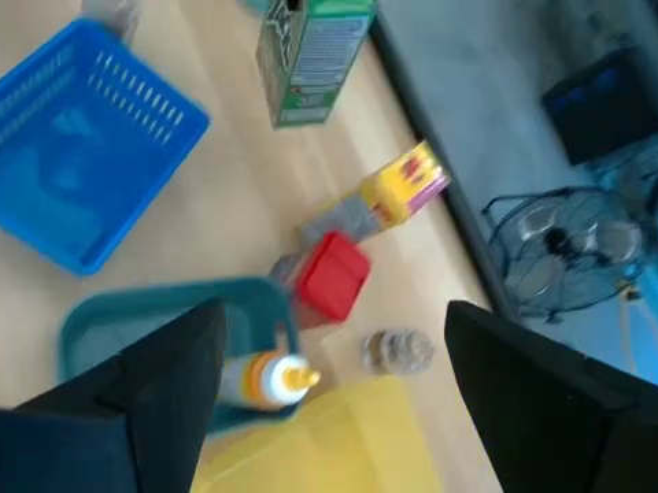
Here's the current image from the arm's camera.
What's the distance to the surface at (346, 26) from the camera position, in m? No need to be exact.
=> Approximately 0.25m.
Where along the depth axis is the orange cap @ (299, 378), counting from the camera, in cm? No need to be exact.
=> I'd say 27cm.
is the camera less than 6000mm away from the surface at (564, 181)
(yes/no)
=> yes
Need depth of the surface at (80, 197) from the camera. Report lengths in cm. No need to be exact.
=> It's 32cm away.
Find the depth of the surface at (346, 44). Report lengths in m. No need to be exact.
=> That's 0.27m.
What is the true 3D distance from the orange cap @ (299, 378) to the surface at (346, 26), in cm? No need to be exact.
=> Roughly 21cm.
